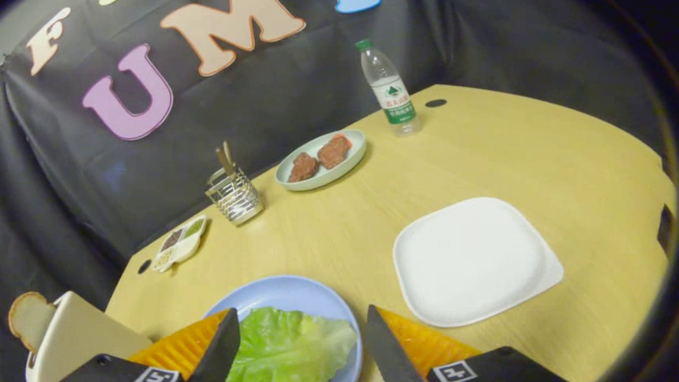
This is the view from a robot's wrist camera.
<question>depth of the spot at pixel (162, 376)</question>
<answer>48 millimetres</answer>
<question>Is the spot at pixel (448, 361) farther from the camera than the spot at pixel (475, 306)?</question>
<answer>no</answer>
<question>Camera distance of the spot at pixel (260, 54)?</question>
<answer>665 millimetres</answer>
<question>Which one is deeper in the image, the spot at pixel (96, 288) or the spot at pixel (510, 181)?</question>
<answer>the spot at pixel (96, 288)</answer>
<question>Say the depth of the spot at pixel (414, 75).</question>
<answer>814 millimetres</answer>
